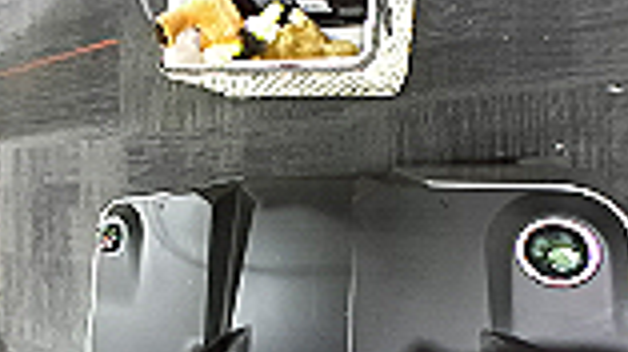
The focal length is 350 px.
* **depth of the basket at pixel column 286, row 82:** 570 mm
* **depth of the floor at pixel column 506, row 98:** 541 mm
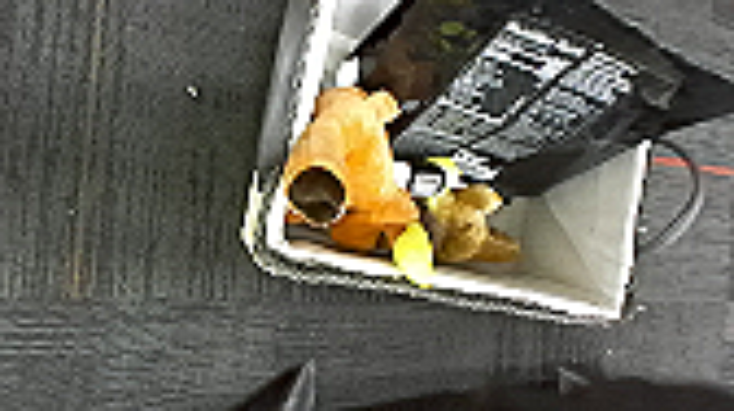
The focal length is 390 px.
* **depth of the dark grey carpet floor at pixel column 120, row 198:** 397 mm
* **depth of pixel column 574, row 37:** 267 mm
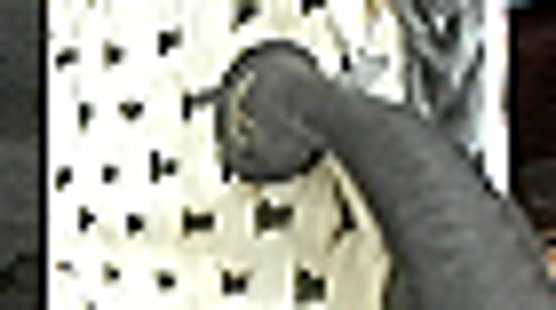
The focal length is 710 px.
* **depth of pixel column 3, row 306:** 527 mm
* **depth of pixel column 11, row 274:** 578 mm
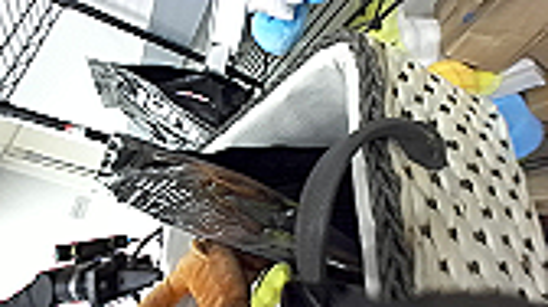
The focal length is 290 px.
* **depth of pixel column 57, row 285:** 416 mm
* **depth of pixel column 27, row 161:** 2081 mm
